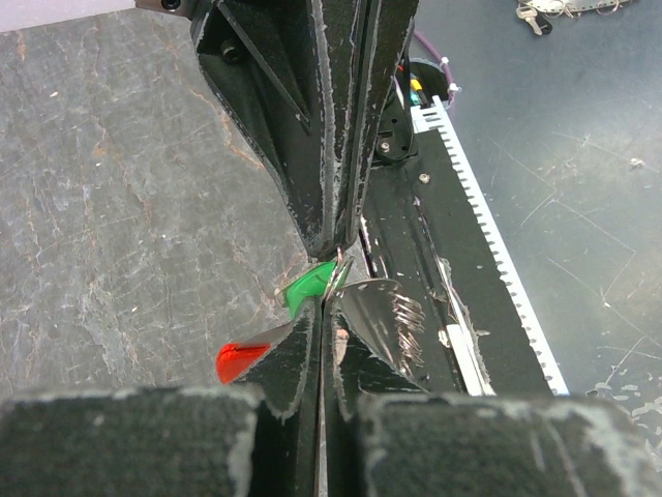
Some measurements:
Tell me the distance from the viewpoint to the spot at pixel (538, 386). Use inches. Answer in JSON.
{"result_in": 14.4}
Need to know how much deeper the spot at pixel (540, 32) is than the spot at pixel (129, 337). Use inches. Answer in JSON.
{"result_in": 5.9}
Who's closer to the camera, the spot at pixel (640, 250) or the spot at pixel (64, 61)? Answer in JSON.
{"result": "spot at pixel (640, 250)"}
